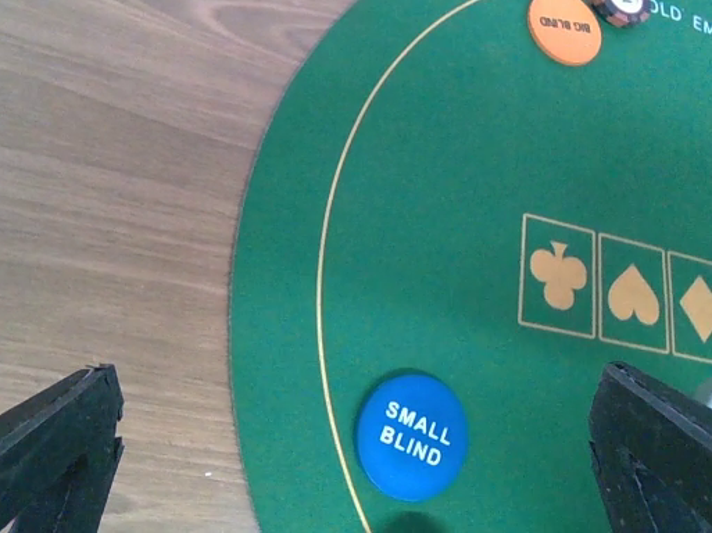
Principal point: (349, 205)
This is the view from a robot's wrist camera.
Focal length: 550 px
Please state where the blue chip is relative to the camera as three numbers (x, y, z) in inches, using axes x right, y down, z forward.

(1.0, 3.5, 8.7)

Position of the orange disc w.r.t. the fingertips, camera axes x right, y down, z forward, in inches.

(4.9, -5.4, 8.6)

